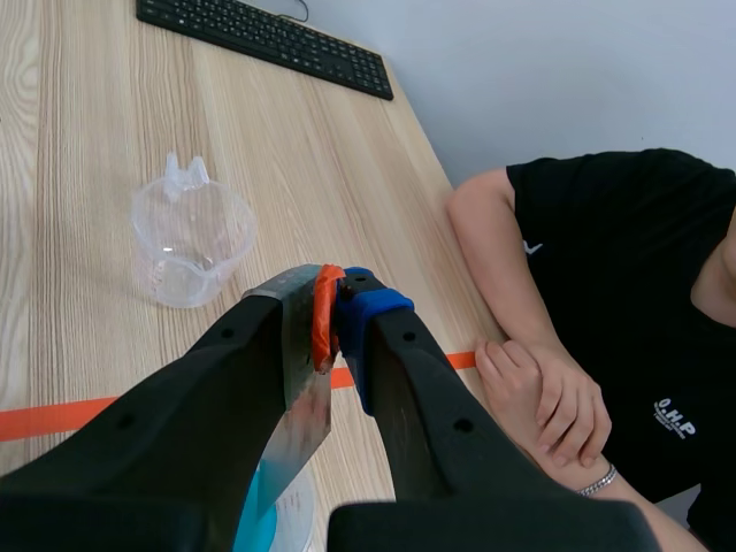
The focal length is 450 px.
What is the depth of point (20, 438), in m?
0.294
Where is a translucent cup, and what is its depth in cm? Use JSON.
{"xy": [192, 224], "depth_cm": 42.5}
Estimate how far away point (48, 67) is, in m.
0.470
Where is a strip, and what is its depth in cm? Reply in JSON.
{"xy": [54, 419], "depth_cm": 30.8}
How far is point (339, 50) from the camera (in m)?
0.786
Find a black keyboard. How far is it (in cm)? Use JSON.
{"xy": [228, 23], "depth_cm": 65.8}
